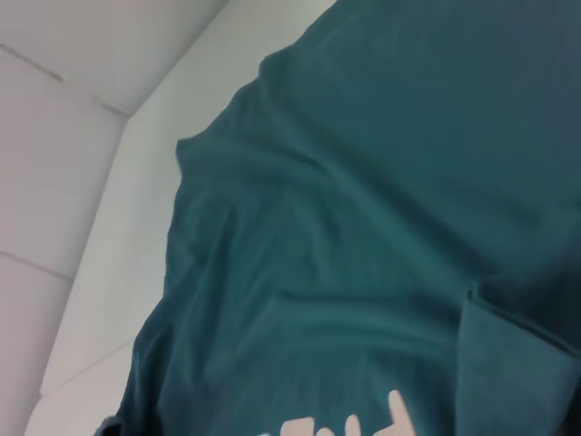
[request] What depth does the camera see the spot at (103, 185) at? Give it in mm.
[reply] 1054 mm
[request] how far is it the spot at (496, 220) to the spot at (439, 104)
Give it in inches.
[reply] 4 in
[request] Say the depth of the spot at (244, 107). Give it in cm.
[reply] 63 cm
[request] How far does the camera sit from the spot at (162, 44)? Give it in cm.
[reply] 99 cm
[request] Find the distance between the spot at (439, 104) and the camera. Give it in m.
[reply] 0.36 m
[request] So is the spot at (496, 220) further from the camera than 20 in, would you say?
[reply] No
